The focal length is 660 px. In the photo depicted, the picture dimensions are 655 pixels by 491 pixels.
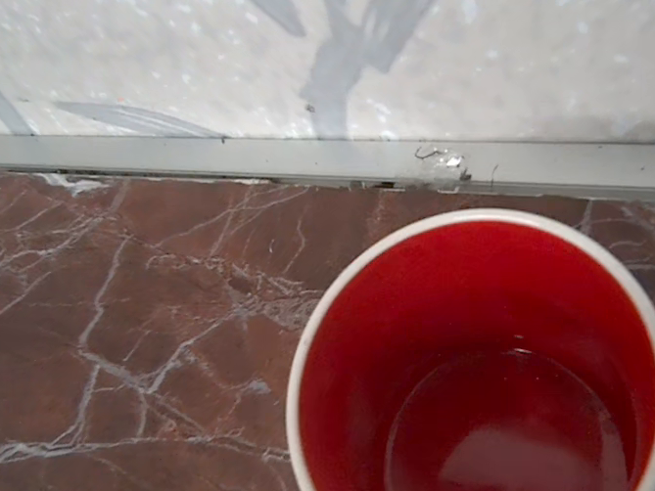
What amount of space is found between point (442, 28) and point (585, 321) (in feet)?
0.430

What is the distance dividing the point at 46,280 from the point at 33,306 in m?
0.013

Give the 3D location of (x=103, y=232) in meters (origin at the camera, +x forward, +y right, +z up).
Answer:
(0.321, -0.106, 0.005)

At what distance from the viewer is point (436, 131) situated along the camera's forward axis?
0.991 feet

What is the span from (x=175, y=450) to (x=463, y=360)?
0.374ft

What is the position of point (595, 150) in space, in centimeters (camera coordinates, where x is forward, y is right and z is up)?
(27.0, 11.1, 3.6)

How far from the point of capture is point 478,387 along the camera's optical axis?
0.713 feet

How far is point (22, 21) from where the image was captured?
32.9 centimetres

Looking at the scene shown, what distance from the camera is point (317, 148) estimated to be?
32.3 cm

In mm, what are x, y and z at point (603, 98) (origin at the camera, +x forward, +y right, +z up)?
(261, 110, 54)

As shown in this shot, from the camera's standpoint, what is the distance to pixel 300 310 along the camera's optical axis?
0.263 metres

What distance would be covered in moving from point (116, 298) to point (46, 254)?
5.3 centimetres

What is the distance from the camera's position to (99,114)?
14.69 inches

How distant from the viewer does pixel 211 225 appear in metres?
0.300

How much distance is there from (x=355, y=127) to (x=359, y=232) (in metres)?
0.065

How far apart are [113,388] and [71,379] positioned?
2.2cm

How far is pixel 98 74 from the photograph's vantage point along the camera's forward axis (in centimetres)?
34.6

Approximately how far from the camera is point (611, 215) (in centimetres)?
23.7
